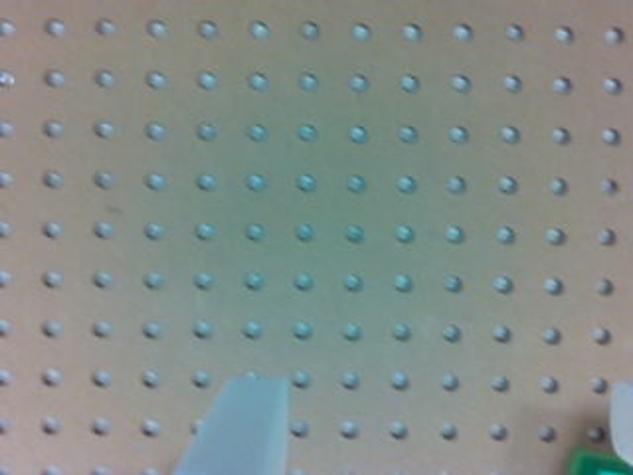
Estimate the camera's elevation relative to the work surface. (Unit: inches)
11.9
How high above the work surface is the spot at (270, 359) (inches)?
0.0
